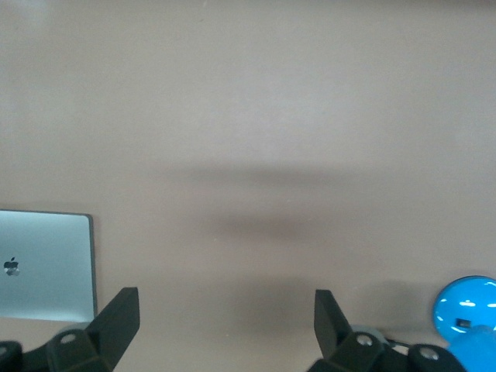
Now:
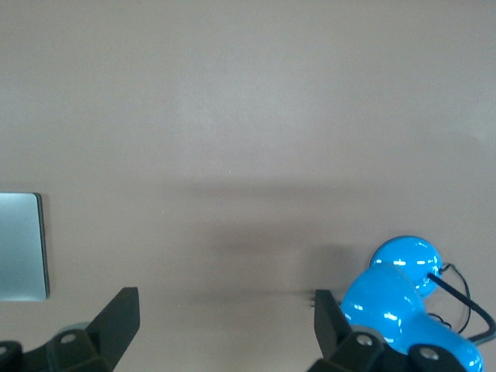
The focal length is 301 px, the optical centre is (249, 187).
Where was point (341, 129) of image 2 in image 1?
[413, 158]
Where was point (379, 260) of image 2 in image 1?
[444, 300]
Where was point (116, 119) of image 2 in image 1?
[173, 142]
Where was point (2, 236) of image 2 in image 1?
[54, 256]
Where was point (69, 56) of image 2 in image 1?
[127, 75]
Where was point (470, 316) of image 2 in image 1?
out of view
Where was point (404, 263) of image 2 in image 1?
[473, 304]
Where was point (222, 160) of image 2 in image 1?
[282, 188]
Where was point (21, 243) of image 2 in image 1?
[72, 264]
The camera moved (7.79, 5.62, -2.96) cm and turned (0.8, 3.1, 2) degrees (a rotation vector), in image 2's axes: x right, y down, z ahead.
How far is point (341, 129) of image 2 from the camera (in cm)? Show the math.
Same point in image 1: (413, 158)
Lens distortion: small
Without the rotation = (413, 158) rotated by (-0.8, -3.1, -2) degrees = (391, 158)
Shift in x = 391 - 341 = 50 px
Pixels from centre = 391 - 249 = 142 px
Depth = (focal length * move right - pixels from centre * move ahead) / shift = (301 * 7.79 - 142 * (-2.96)) / 50 = (2344.79 - (-420.32)) / 50 = 2765.11 / 50 = 55.3 cm
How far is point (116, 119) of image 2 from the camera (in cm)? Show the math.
Same point in image 1: (173, 142)
Lens distortion: small
Without the rotation = (173, 142) rotated by (-0.8, -3.1, -2) degrees = (154, 149)
Shift in x = 154 - 116 = 38 px
Pixels from centre = 154 - 249 = -95 px
Depth = (focal length * move right - pixels from centre * move ahead) / shift = (301 * 7.79 - (-95) * (-2.96)) / 38 = (2344.79 - 281.2) / 38 = 2063.59 / 38 = 54.3 cm
